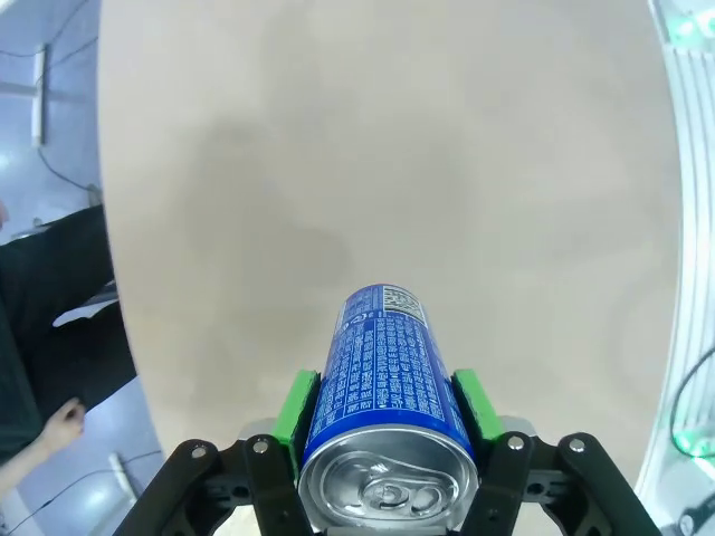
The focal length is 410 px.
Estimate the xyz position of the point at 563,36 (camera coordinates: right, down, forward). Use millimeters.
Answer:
(189, -217, 288)

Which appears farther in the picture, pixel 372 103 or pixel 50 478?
pixel 50 478

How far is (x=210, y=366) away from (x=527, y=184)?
36.0 centimetres

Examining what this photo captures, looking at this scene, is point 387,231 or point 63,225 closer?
point 387,231

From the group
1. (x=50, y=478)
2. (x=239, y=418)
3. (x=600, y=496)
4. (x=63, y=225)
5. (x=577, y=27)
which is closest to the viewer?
(x=600, y=496)

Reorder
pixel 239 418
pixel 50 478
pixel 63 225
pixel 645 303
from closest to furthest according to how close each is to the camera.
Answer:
pixel 645 303, pixel 239 418, pixel 63 225, pixel 50 478

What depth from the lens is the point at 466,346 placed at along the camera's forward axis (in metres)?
0.361

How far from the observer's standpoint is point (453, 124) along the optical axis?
321mm

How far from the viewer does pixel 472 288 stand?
349 millimetres

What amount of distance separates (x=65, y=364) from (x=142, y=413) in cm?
106.1

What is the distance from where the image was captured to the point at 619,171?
30.5cm

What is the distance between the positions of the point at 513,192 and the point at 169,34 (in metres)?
0.375

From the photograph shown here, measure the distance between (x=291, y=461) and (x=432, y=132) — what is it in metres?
0.296

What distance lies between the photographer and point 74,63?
1.267 meters

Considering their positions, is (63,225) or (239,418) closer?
(239,418)

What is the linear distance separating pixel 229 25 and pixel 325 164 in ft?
0.577

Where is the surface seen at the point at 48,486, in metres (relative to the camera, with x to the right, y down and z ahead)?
(-1.977, 1.357, 1.802)

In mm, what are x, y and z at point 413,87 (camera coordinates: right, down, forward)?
(50, -161, 319)

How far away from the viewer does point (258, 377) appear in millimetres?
400

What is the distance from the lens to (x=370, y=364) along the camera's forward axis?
0.124 meters

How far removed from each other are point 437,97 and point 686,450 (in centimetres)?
66.0

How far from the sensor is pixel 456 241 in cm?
34.2

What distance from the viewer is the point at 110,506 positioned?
172.3 cm
